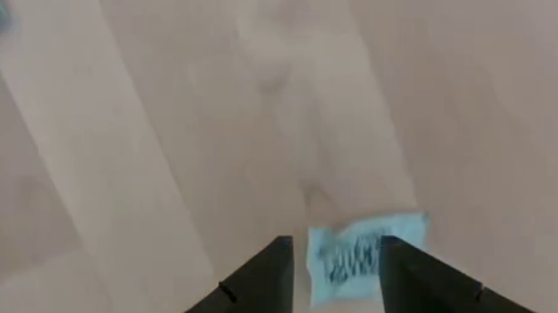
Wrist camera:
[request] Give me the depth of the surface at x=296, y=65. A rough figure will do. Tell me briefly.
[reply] In this image, the depth of the surface at x=296, y=65 is roughly 7 in.
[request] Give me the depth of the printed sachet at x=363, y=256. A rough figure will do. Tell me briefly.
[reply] In this image, the depth of the printed sachet at x=363, y=256 is roughly 7 in.
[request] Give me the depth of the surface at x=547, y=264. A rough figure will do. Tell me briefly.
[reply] In this image, the depth of the surface at x=547, y=264 is roughly 7 in.
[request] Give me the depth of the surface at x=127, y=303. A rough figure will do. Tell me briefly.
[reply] In this image, the depth of the surface at x=127, y=303 is roughly 7 in.
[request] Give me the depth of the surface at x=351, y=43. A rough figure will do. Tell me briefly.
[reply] In this image, the depth of the surface at x=351, y=43 is roughly 7 in.
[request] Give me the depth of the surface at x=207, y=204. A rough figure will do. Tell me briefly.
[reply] In this image, the depth of the surface at x=207, y=204 is roughly 7 in.
